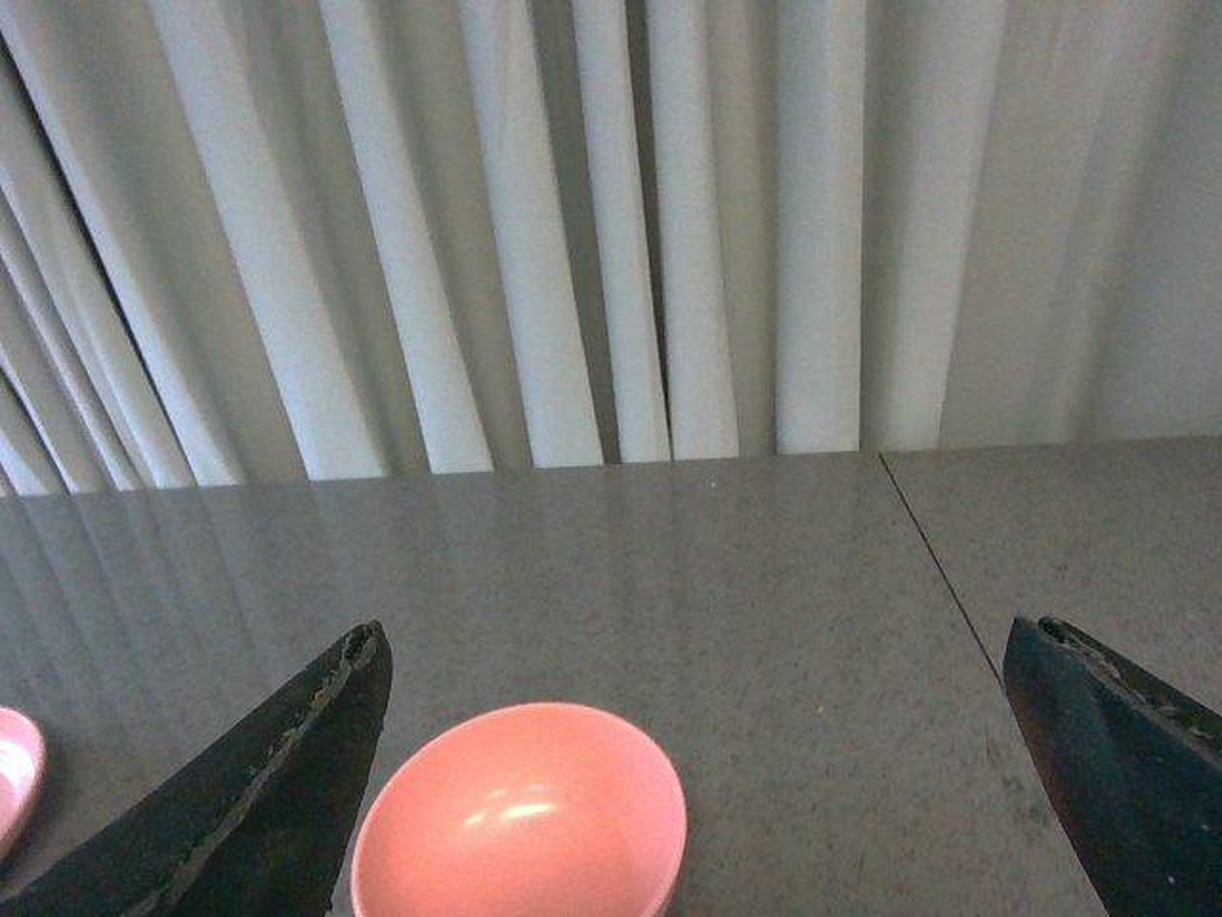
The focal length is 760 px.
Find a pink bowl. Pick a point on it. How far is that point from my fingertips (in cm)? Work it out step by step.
Where the fingertips would meet: at (671, 638), depth ~ 10.0 cm
Pink bowl: at (541, 810), depth ~ 36.8 cm
Ahead = object depth - fingertip depth = 36.8 - 10.0 = 26.8 cm
Right of the fingertips ~ -4.2 cm
Down from the fingertips ~ 14.4 cm
Distance = sqrt(ahead**2 + right**2 + down**2) = sqrt(26.8**2 + (-4.2)**2 + 14.4**2) = 30.7 cm
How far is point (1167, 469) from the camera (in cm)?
61.7
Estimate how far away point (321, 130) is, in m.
0.622
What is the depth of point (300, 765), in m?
0.076
